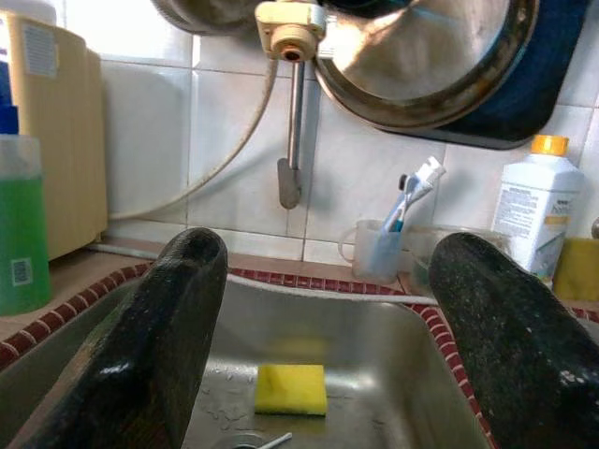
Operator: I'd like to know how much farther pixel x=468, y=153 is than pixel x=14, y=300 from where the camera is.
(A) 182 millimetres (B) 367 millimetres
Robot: (A) 182 millimetres
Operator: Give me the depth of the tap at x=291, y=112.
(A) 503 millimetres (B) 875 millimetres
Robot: (A) 503 millimetres
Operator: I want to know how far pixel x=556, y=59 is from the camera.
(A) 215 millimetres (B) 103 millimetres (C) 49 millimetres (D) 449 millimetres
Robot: (D) 449 millimetres
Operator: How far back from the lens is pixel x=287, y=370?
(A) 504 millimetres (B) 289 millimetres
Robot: (A) 504 millimetres
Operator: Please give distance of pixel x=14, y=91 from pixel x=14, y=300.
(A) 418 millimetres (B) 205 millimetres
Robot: (B) 205 millimetres
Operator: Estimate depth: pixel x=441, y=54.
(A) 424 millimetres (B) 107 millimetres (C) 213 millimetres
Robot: (A) 424 millimetres
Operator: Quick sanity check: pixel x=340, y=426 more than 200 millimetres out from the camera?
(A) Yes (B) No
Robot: (A) Yes
